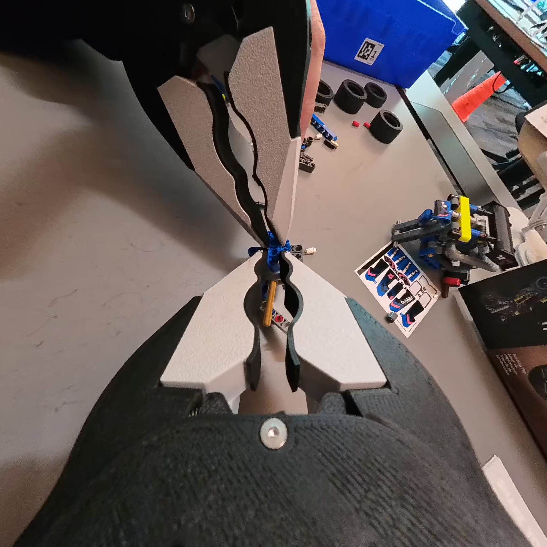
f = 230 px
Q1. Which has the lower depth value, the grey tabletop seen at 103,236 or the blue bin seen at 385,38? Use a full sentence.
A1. Between the grey tabletop seen at 103,236 and the blue bin seen at 385,38, the one that comes first in depth is the grey tabletop.

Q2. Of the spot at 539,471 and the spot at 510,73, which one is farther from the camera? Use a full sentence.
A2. As for the spot at 510,73 and the spot at 539,471, the farther away is the spot at 510,73.

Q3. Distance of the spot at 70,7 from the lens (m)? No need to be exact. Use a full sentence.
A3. The depth of the spot at 70,7 is 0.17 m.

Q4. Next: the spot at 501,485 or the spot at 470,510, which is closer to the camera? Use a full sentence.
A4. In the comparison between the spot at 501,485 and the spot at 470,510, the closer to the camera is the spot at 470,510.

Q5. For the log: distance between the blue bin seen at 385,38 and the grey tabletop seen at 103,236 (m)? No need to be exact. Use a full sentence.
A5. distance from the blue bin seen at 385,38 to the grey tabletop seen at 103,236 is roughly 0.51 m

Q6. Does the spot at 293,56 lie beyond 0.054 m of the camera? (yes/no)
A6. yes

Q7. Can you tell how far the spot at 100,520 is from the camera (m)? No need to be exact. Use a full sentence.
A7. The spot at 100,520 sits 0.04 m from the camera.

